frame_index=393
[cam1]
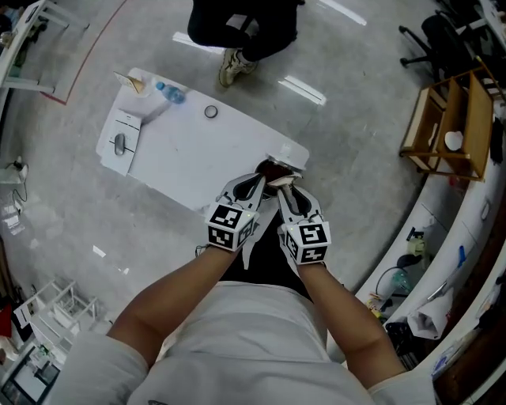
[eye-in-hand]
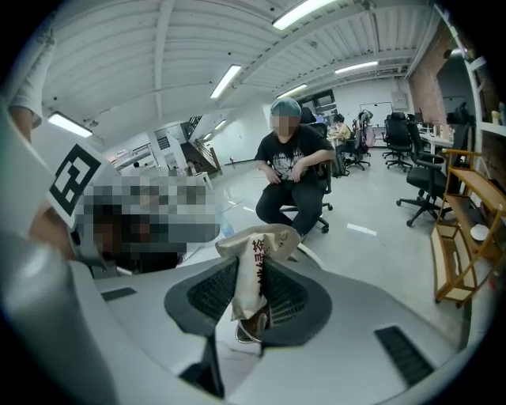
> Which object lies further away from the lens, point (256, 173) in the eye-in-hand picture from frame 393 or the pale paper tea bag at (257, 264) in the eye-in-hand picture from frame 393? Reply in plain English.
point (256, 173) in the eye-in-hand picture from frame 393
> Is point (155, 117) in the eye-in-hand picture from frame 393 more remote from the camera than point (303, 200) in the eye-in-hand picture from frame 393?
yes
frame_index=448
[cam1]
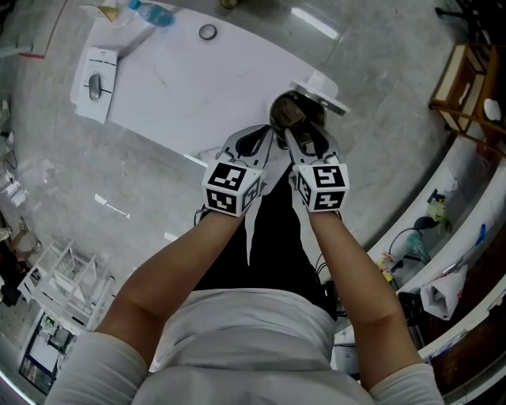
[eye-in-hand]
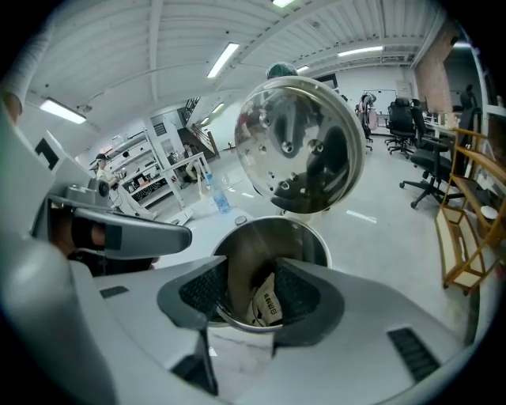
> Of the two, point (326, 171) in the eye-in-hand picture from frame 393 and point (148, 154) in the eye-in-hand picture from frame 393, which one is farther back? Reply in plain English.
Looks like point (148, 154) in the eye-in-hand picture from frame 393.
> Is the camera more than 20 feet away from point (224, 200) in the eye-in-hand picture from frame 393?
no
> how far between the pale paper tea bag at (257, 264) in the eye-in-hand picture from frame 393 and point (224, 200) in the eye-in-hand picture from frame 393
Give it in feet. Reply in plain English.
Looks like 8.7 feet.
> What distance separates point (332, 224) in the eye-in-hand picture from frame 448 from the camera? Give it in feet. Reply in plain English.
Point (332, 224) in the eye-in-hand picture from frame 448 sits about 2.8 feet away.
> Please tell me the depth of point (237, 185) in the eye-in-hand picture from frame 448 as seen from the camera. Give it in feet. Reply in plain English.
It's 7.0 feet away.
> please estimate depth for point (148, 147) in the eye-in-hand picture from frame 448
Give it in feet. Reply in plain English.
Maybe 8.5 feet.
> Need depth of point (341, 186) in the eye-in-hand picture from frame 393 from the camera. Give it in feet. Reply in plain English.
It's 5.5 feet away.
